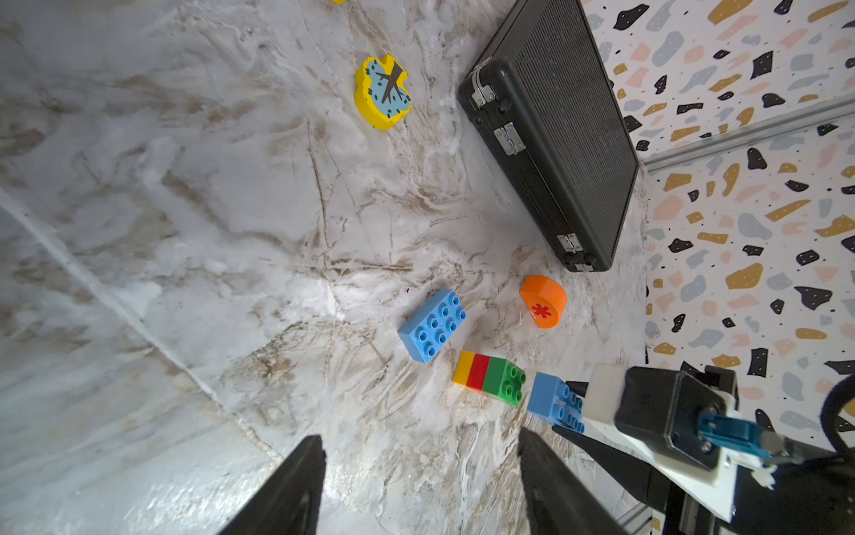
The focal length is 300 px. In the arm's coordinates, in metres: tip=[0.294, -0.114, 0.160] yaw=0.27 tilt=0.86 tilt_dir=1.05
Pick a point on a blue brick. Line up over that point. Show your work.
Blue brick: pixel (425, 333)
Where the gripper would land: (287, 370)
Gap right in the picture ≈ 0.104 m
Gap up in the picture ≈ 0.020 m
Picture right, in the arm's axes = (cos(yaw), sin(yaw)) = (cos(0.27), sin(0.27)) = (0.964, 0.267)
Picture up, in the arm's axes = (-sin(yaw), cos(yaw)) = (-0.267, 0.964)
Move = gap right × picture right + gap up × picture up = 0.104 × (0.964, 0.267) + 0.020 × (-0.267, 0.964) = (0.095, 0.047) m
New position = tip + move = (0.294, -0.114) + (0.095, 0.047) = (0.389, -0.067) m
Length of the move = √(0.095² + 0.047²) = 0.106 m
Lined up before moving (within 0.02 m)? 0.106 ≥ 0.02, so no
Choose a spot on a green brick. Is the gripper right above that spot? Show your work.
Green brick: pixel (506, 377)
Where the gripper would land: (287, 370)
Gap right in the picture ≈ 0.169 m
Gap up in the picture ≈ -0.018 m
Picture right, in the arm's axes = (cos(yaw), sin(yaw)) = (cos(0.27), sin(0.27)) = (0.964, 0.267)
Picture up, in the arm's axes = (-sin(yaw), cos(yaw)) = (-0.267, 0.964)
Move = gap right × picture right + gap up × picture up = 0.169 × (0.964, 0.267) + (-0.018) × (-0.267, 0.964) = (0.168, 0.028) m
New position = tip + move = (0.294, -0.114) + (0.168, 0.028) = (0.462, -0.086) m
Length of the move = √(0.168² + 0.028²) = 0.170 m
Lined up (within 0.02 m)? 0.170 ≥ 0.02, so no
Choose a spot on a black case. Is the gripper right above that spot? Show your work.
Black case: pixel (535, 97)
Where the gripper would land: (287, 370)
Gap right in the picture ≈ 0.211 m
Gap up in the picture ≈ 0.240 m
Picture right, in the arm's axes = (cos(yaw), sin(yaw)) = (cos(0.27), sin(0.27)) = (0.964, 0.267)
Picture up, in the arm's axes = (-sin(yaw), cos(yaw)) = (-0.267, 0.964)
Move = gap right × picture right + gap up × picture up = 0.211 × (0.964, 0.267) + 0.240 × (-0.267, 0.964) = (0.139, 0.288) m
New position = tip + move = (0.294, -0.114) + (0.139, 0.288) = (0.433, 0.174) m
Length of the move = √(0.139² + 0.288²) = 0.320 m
Lined up (within 0.02 m)? 0.320 ≥ 0.02, so no
